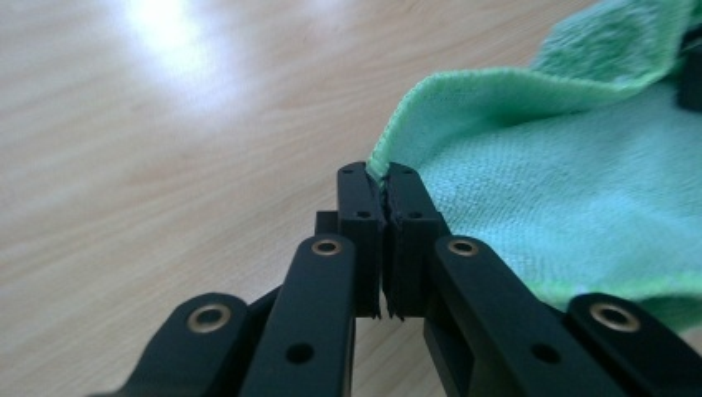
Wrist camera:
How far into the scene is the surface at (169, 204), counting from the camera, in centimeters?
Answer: approximately 18.0 cm
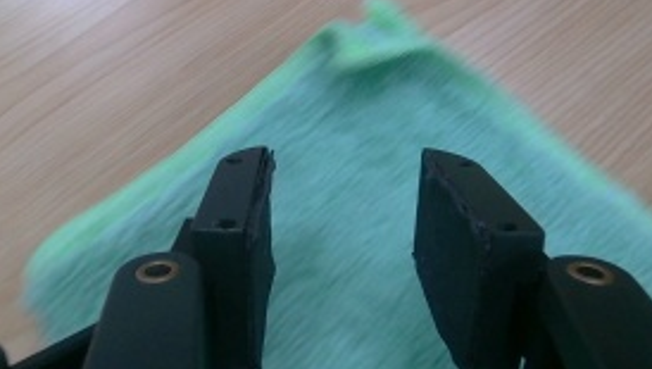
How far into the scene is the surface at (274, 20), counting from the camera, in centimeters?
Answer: approximately 16.9 cm
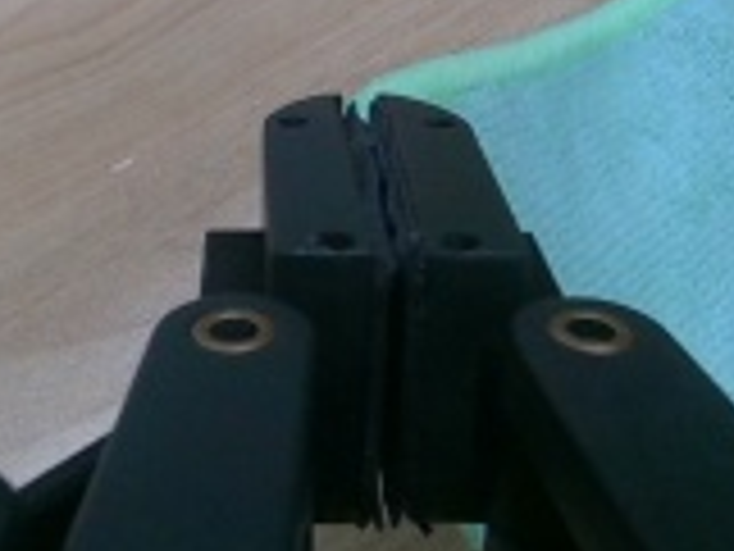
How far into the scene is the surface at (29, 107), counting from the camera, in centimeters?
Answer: approximately 17.3 cm
